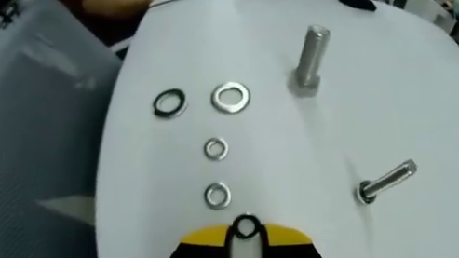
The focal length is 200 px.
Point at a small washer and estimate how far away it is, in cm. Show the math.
Location: (229, 86)
Edges: (211, 97), (249, 97)
Span in the image = 249 - 211 = 38 px
Real span ~ 3.5 cm
Depth = focal length * real span / span in the image = 200 * 3.5 / 38 = 18.4 cm
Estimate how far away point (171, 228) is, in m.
0.12
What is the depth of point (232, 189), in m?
0.14
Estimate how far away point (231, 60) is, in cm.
20.9
